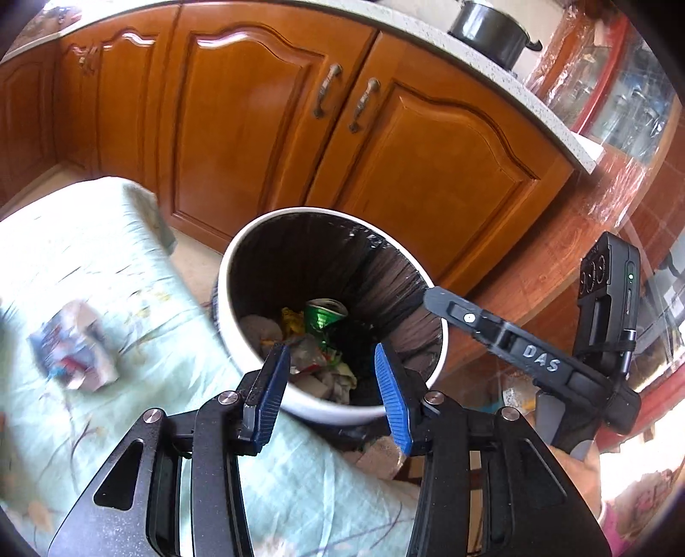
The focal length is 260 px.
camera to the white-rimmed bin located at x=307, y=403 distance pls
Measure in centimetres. Approx. 13.9 centimetres
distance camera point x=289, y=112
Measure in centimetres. Approx. 42.0 centimetres
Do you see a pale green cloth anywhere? Yes
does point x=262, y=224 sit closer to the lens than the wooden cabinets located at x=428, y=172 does Yes
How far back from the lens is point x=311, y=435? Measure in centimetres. Approx. 15.6 centimetres
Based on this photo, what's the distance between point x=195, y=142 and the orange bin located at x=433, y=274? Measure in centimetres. Not visible
